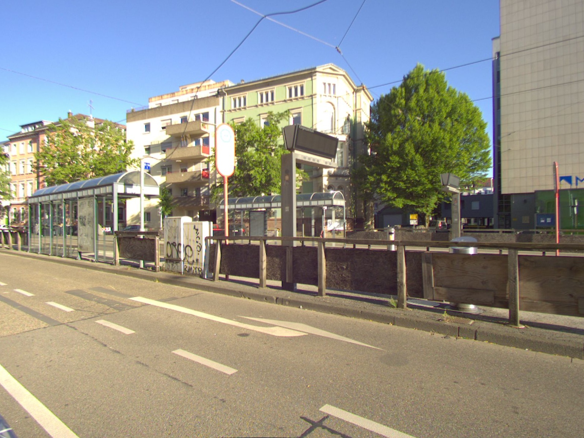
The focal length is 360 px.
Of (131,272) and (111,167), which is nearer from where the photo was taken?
(131,272)

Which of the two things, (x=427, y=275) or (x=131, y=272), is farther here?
(x=131, y=272)

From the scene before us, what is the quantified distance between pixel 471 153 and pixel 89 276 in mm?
30685

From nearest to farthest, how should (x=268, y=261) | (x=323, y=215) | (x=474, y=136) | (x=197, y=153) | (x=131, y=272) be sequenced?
(x=268, y=261), (x=131, y=272), (x=323, y=215), (x=474, y=136), (x=197, y=153)

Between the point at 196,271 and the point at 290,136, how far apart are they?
3.98 meters

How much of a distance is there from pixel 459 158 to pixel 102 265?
27.4m

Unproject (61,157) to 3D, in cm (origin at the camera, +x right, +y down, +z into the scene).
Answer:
(-2524, -659, 3810)

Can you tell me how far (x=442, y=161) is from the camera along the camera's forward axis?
30.8 meters

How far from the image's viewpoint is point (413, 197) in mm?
32831

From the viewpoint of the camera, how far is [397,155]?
30252mm

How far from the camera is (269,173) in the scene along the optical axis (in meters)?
29.8

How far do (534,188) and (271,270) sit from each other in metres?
34.6

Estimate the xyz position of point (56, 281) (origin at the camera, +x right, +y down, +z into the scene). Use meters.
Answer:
(-5.97, 1.55, 8.79)

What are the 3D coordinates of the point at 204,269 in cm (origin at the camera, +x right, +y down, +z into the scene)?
(-211, 117, 856)

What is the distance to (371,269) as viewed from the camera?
6.03 meters

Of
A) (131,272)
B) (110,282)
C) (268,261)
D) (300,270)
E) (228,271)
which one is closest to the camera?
(300,270)

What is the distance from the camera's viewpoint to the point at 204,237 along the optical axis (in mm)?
8568

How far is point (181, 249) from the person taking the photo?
9.01m

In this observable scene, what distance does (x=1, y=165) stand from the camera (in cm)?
5346

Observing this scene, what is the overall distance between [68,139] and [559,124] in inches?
1960

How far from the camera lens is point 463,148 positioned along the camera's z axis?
32460 millimetres

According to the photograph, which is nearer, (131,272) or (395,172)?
(131,272)

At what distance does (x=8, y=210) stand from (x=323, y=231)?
207 feet
